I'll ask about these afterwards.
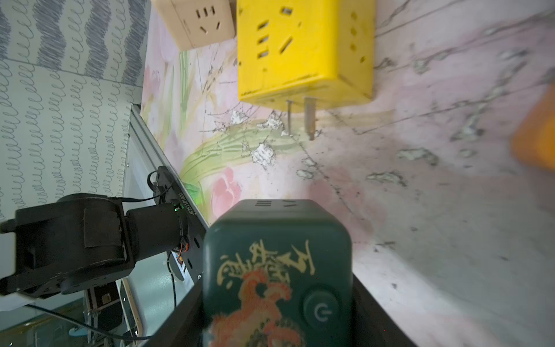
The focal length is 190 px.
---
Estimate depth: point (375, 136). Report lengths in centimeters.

12.0 cm

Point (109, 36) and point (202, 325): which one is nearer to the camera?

point (202, 325)

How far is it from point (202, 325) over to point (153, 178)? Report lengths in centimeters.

35.6 cm

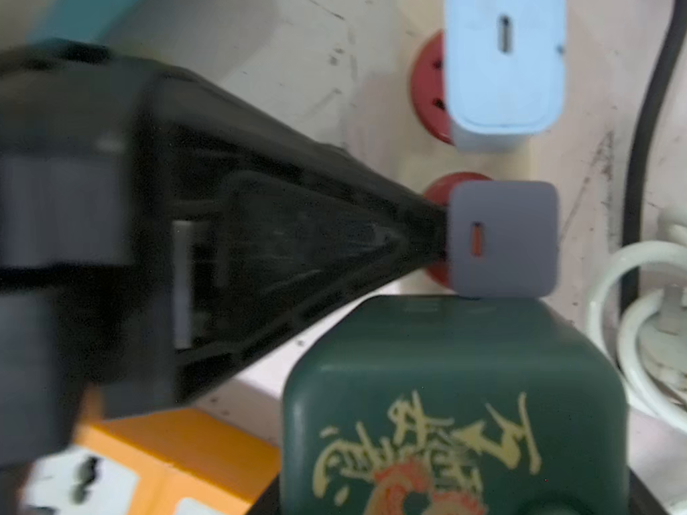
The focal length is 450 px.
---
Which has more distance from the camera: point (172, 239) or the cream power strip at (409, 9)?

the cream power strip at (409, 9)

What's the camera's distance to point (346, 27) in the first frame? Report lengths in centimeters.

8.3 cm

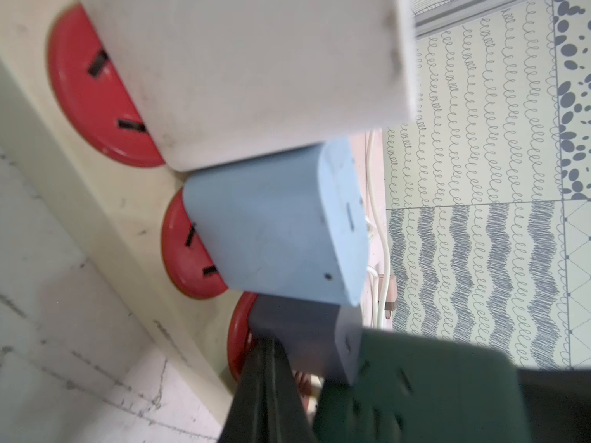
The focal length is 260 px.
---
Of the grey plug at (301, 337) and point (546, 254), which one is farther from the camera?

point (546, 254)

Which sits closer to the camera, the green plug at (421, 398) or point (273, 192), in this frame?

point (273, 192)

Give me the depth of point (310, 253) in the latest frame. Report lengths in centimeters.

6.6 cm

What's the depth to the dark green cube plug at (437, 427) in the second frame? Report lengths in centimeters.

7.0 cm

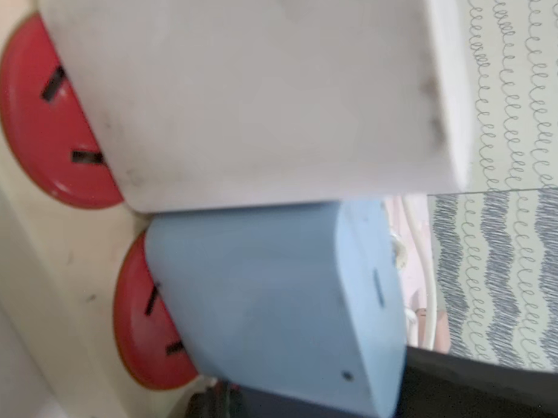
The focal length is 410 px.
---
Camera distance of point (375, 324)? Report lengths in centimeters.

7.6 cm

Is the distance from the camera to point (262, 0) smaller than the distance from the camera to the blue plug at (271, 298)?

yes

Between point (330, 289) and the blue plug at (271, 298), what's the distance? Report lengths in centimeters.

1.1 cm

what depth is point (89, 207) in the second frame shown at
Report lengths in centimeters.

7.1 cm

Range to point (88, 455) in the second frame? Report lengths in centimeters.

18.4 cm

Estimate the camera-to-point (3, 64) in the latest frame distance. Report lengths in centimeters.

5.9 cm

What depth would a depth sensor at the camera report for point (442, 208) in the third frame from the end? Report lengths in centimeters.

12.9 cm

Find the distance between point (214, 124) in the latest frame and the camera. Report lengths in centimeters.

6.1 cm

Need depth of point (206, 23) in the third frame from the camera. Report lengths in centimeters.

4.8 cm

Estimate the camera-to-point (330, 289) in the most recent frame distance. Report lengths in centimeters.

6.6 cm

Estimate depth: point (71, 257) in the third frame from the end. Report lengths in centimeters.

7.3 cm

